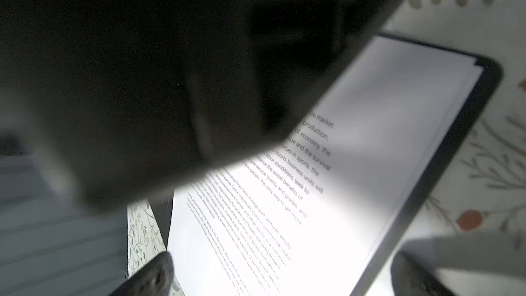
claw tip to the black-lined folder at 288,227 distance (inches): 2
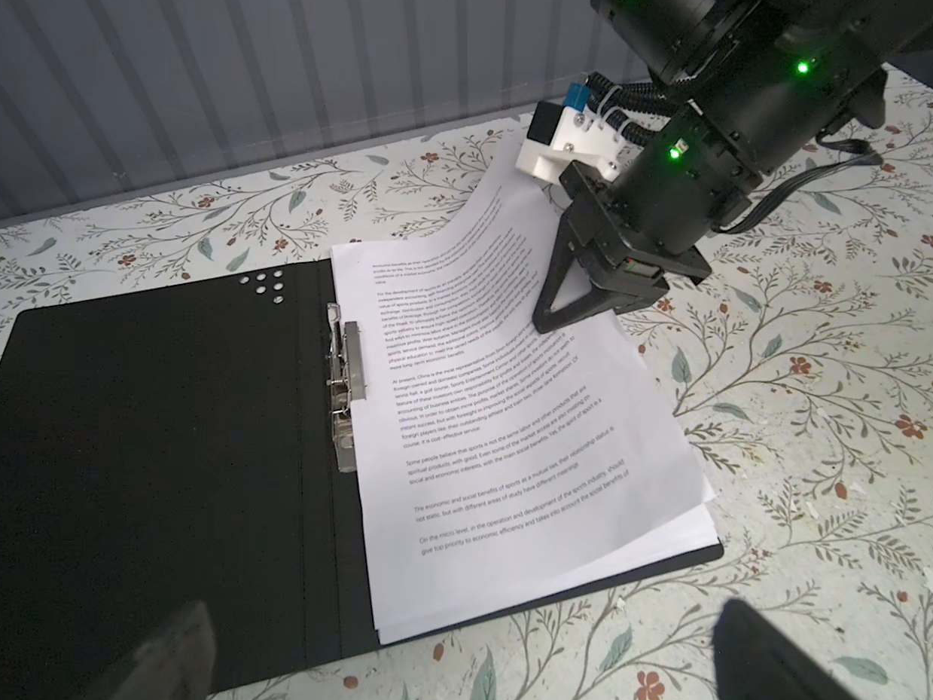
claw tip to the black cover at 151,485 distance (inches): 13
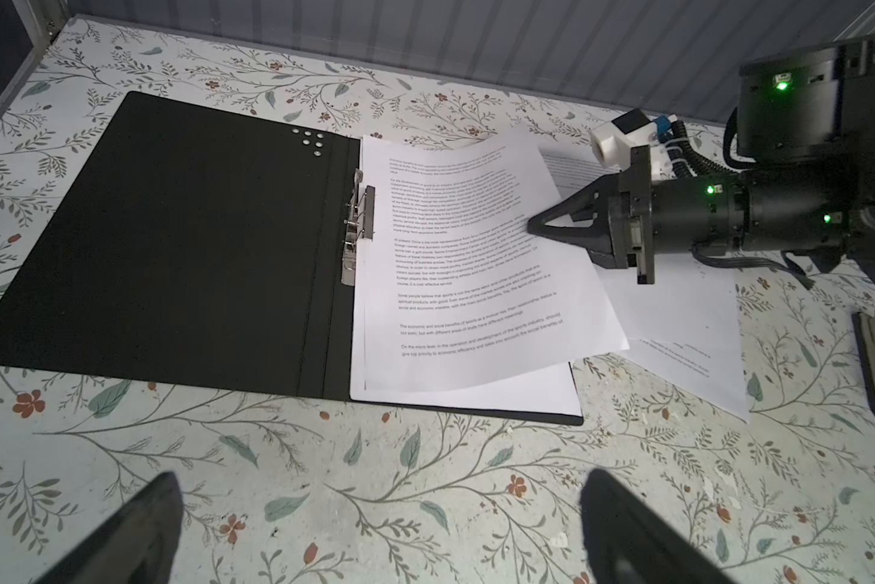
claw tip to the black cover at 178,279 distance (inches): 12
